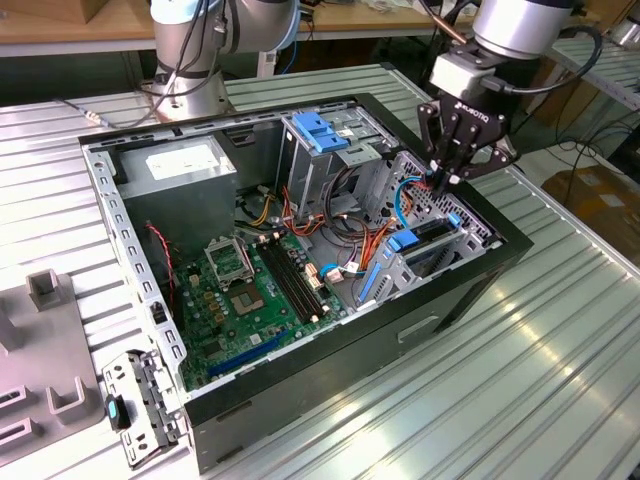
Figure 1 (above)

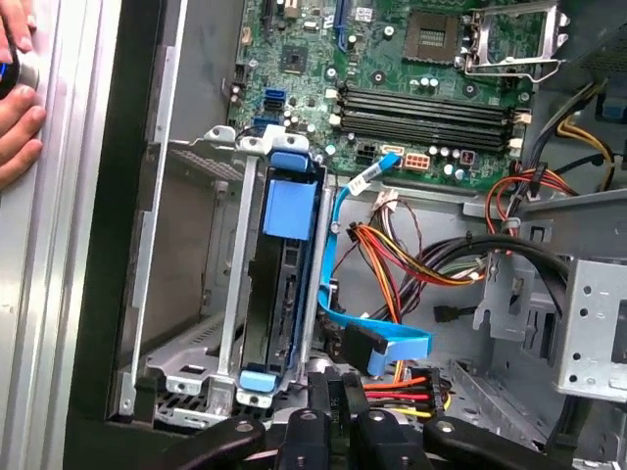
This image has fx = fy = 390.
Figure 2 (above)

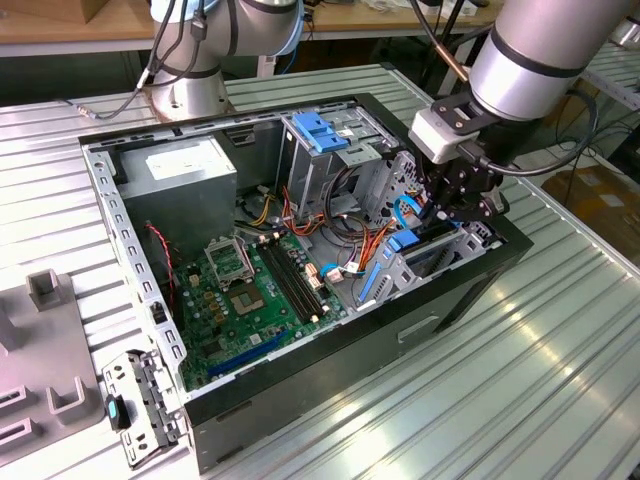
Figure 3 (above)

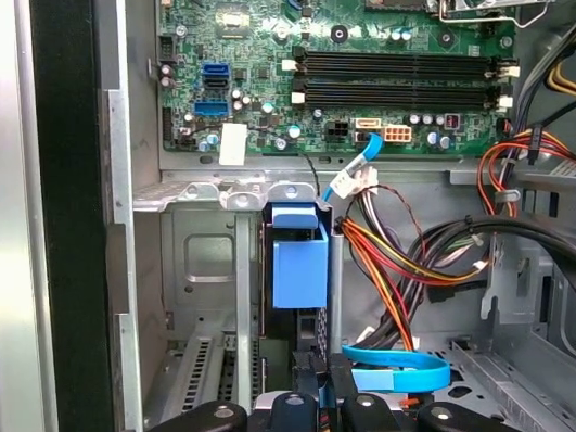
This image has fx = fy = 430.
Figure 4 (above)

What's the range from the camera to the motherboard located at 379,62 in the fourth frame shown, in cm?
Around 28.6 cm.
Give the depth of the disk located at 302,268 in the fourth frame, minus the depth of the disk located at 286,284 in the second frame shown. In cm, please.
-2.6 cm.
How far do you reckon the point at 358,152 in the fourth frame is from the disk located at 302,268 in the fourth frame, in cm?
Around 16.0 cm.
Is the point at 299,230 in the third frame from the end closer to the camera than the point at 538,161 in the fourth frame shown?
Yes.
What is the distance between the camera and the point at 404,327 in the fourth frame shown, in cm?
Around 25.7 cm.
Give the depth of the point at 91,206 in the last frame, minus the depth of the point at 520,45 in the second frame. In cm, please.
-17.2 cm.
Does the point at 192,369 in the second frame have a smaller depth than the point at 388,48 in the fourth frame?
Yes.
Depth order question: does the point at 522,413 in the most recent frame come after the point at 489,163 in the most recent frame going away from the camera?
No.
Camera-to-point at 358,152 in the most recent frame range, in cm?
Around 30.2 cm.
